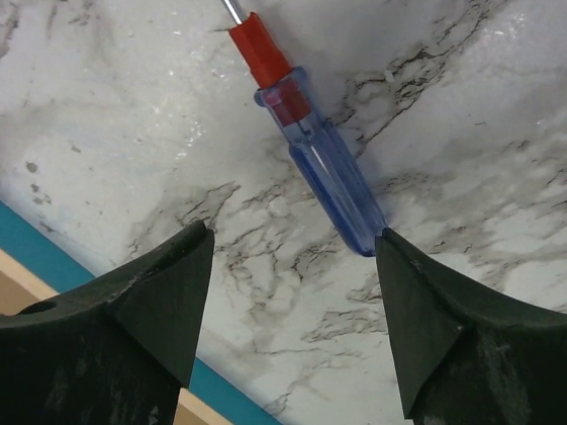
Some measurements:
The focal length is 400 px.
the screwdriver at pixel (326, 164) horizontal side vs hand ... right
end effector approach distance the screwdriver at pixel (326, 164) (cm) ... 2
